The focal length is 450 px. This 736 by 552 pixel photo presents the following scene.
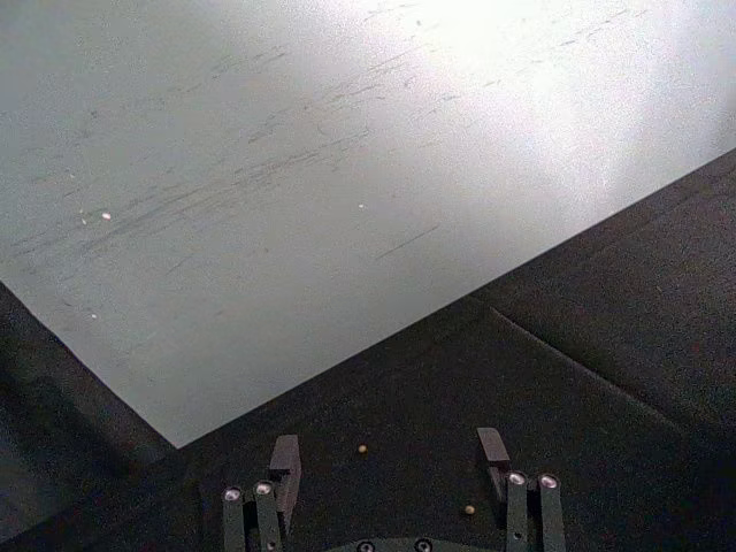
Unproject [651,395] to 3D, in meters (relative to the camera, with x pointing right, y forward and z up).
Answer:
(0.180, 0.287, -0.080)

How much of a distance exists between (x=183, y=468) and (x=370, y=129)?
49.7cm

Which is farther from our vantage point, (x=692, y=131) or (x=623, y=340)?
(x=692, y=131)

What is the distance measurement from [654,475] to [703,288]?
6.41 inches

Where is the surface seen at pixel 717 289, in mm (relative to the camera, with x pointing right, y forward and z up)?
(258, 334, -15)

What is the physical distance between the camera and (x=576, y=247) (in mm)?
428

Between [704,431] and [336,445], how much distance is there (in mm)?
231

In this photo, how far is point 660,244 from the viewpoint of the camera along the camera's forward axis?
391 millimetres

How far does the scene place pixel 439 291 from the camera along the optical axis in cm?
78.5

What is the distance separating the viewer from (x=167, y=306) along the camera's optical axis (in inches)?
24.99

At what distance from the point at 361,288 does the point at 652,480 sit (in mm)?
519

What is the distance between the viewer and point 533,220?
0.81 metres

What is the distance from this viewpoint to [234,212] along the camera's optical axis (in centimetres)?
63.0

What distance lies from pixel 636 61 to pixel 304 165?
0.61 metres

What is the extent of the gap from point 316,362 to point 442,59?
20.03 inches

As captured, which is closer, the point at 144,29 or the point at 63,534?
the point at 63,534

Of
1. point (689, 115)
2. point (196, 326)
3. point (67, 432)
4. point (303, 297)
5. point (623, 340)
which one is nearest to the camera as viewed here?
point (623, 340)

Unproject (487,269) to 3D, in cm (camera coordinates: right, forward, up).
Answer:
(20.8, 80.7, -0.1)

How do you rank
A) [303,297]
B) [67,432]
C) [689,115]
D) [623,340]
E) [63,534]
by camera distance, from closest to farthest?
[623,340] → [63,534] → [67,432] → [303,297] → [689,115]

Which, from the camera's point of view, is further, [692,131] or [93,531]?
[692,131]

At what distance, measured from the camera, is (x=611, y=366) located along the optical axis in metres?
0.31

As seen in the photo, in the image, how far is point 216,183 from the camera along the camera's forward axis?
612 mm

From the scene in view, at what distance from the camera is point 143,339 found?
25.03 inches
